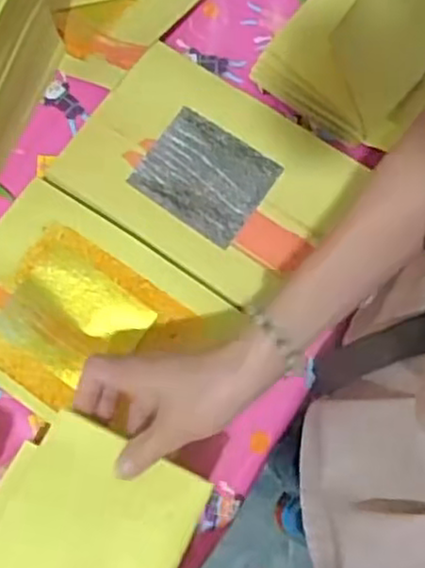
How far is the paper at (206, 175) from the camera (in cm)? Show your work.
Edges: (99, 105), (312, 247)
Real size ≈ 22.1 cm
Size in the image = √((312 − 99)² + (247 − 105)²) = 256 px
Focal length ≈ 710 px
Depth = focal length × real size ÷ size in the image = 710 × 22.1 ÷ 256 = 61.3 cm
